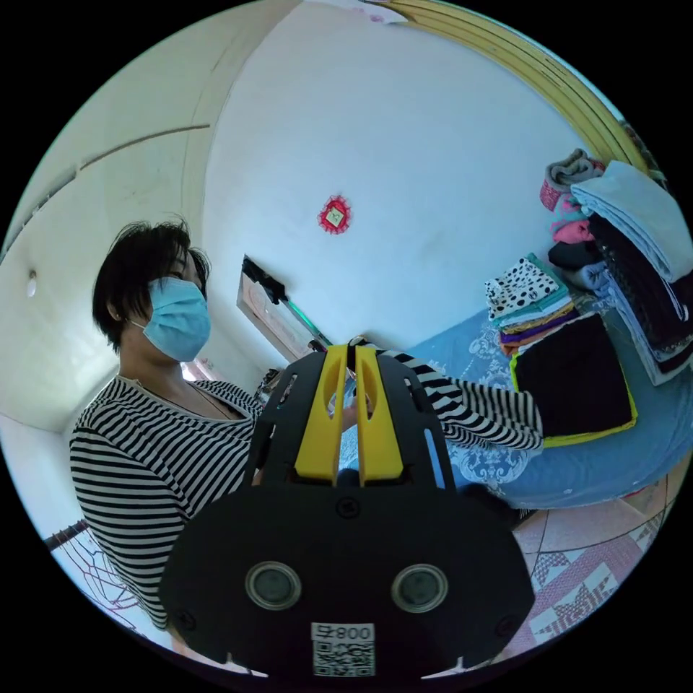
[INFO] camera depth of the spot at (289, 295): 8.2 ft
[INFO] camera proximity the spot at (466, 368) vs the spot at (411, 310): the spot at (466, 368)
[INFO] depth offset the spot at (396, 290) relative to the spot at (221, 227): -2.0 ft
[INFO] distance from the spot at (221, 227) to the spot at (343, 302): 7.2 ft
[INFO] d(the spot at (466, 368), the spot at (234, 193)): 9.8 ft
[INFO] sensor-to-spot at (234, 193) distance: 5.8 ft
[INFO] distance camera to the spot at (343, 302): 6.9 ft
